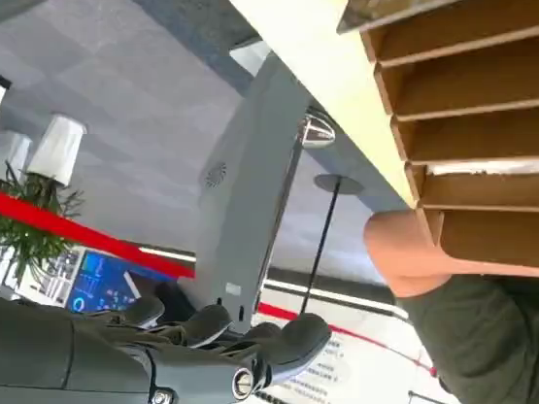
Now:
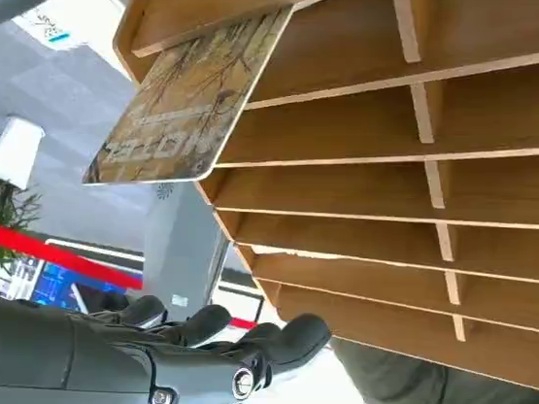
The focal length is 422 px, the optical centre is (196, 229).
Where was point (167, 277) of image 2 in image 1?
[221, 264]
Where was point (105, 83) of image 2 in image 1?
[149, 75]
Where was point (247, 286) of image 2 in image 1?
[286, 283]
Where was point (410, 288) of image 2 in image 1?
out of view
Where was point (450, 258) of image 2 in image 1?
out of view
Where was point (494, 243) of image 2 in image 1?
out of view
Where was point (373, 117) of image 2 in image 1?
out of view
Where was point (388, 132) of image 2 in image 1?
out of view
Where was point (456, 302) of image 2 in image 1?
out of view
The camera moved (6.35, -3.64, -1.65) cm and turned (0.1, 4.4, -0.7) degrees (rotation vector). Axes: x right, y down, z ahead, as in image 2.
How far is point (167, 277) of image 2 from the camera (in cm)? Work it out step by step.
Same point in image 1: (221, 264)
Lens distortion: small
Without the rotation = (221, 264) rotated by (-0.1, -4.4, 0.7) degrees = (188, 265)
Disparity in x = 188 - 167 = 21 px
Pixels from centre = 188 - 196 = -8 px
Depth = (focal length × move right - pixels from centre × move ahead) / disparity = (422 × 6.35 - (-8) × (-1.65)) / 21 = (2679.7 - 13.2) / 21 = 2666.5 / 21 = 127.0 cm
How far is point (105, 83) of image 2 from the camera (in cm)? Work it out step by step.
Same point in image 1: (149, 75)
Lens distortion: small
Without the rotation = (149, 75) rotated by (-0.1, -4.4, 0.7) degrees = (118, 73)
Disparity in x = 118 - 105 = 13 px
Pixels from centre = 118 - 196 = -78 px
Depth = (focal length × move right - pixels from centre × move ahead) / disparity = (422 × 6.35 - (-78) × (-1.65)) / 13 = (2679.7 - 128.7) / 13 = 2551 / 13 = 196.2 cm
